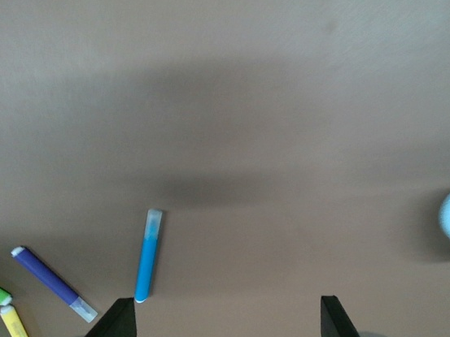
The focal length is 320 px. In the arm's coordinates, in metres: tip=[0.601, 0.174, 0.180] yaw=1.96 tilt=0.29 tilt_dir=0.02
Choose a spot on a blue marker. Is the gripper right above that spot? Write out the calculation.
Blue marker: pixel (150, 256)
Where the gripper would land: (255, 179)
Gap right in the image ≈ -0.124 m
Gap up in the image ≈ -0.097 m
Image right, in the arm's axes = (cos(yaw), sin(yaw)) = (cos(1.96), sin(1.96)) = (-0.379, 0.925)
Image up, in the arm's axes = (-sin(yaw), cos(yaw)) = (-0.925, -0.379)
Move = gap right × image right + gap up × image up = -0.124 × (-0.379, 0.925) + (-0.097) × (-0.925, -0.379) = (0.137, -0.078) m
Goal = tip + move = (0.601, 0.174) + (0.137, -0.078) = (0.738, 0.096) m
Distance to move = √(0.137² + (-0.078)²) = 0.158 m
Lined up (within 0.02 m)? 0.158 ≥ 0.02, so no
